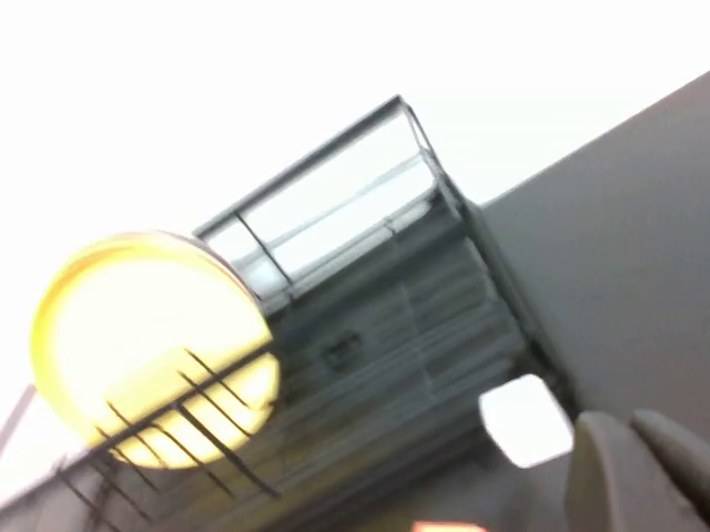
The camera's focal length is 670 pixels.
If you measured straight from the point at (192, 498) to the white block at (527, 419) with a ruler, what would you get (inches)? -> 10.6 inches
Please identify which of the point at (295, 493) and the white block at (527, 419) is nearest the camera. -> the white block at (527, 419)
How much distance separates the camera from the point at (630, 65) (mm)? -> 646 millimetres
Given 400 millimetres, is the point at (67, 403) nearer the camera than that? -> no
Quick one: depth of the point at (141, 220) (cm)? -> 66.6 centimetres
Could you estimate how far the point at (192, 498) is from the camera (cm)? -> 51.5 centimetres
